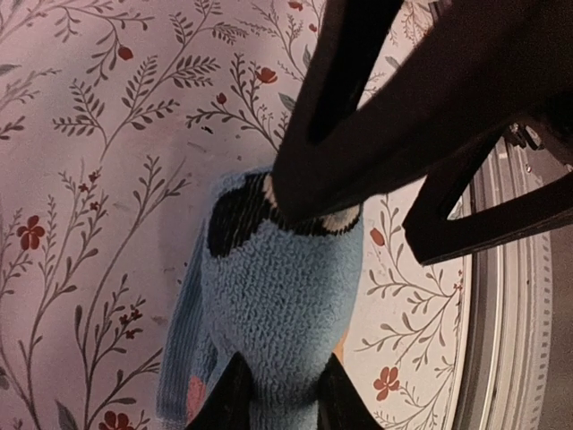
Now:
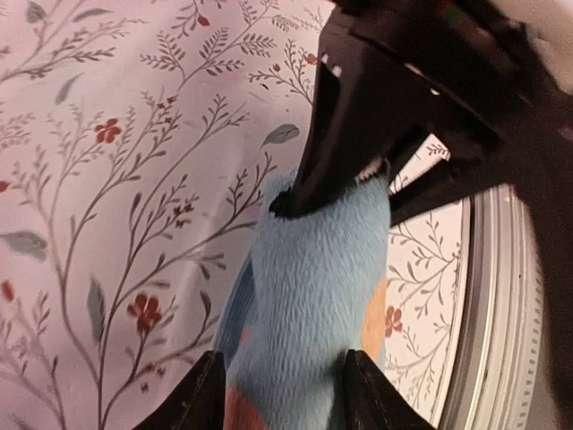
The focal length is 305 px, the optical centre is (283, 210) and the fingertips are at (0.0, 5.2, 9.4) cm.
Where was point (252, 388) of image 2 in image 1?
out of view
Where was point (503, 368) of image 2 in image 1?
[513, 381]
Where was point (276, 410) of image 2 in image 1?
out of view
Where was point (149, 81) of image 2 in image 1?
[67, 155]
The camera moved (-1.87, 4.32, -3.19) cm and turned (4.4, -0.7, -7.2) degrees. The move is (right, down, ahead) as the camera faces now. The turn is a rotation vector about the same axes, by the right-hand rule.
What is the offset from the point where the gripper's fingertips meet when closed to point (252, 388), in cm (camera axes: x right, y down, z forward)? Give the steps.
In image 1: out of view, so can't triangulate
Estimated depth ≈ 8.7 cm
Right of the camera ≈ -1.0 cm
Down from the camera ≈ 5.8 cm
From the fingertips = (right, down, depth) - fingertips = (-1.0, 5.8, 8.7) - (0.0, 5.2, 9.4) = (-1.0, 0.6, -0.7) cm
Would the fingertips close on that exact spot? yes
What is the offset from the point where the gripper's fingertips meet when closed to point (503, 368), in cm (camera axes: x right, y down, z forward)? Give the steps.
In image 1: (513, 381)
Lens distortion: too large to triangulate
Estimated depth ≈ 19.2 cm
Right of the camera ≈ 19.0 cm
Down from the camera ≈ 13.6 cm
From the fingertips = (right, down, depth) - fingertips = (19.0, 13.6, 19.2) - (0.0, 5.2, 9.4) = (19.0, 8.4, 9.8) cm
Would the fingertips close on that exact spot? no
